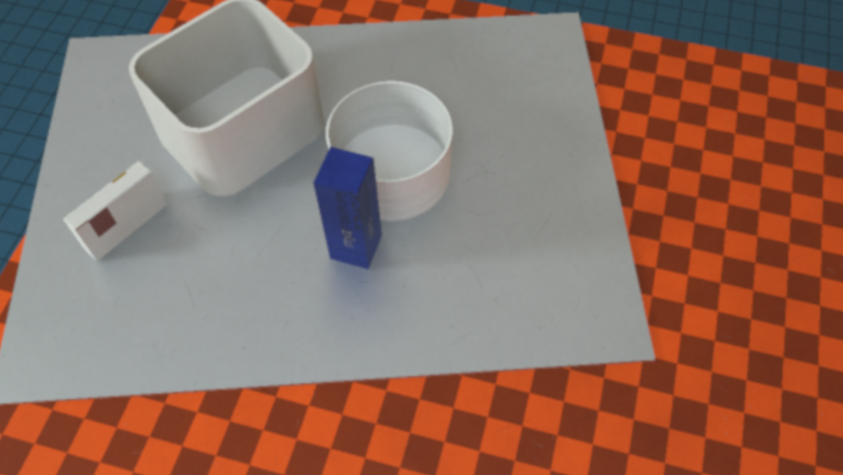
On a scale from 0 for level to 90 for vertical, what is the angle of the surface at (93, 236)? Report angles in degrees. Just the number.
90
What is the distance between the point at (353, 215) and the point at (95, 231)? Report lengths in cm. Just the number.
18.0
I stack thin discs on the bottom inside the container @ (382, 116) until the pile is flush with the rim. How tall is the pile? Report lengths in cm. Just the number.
4.7
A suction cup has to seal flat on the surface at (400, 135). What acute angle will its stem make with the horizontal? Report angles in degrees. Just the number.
90
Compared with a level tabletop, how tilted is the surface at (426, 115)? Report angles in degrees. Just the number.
89
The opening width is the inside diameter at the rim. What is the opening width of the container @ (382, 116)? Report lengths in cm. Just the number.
8.3
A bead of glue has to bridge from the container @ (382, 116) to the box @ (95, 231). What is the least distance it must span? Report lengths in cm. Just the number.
11.9
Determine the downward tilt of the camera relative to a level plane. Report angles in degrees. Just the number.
60
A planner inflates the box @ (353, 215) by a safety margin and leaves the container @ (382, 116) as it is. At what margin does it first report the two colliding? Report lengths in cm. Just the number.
1.1
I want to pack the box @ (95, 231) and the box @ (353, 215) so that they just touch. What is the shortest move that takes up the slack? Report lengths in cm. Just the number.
12.7
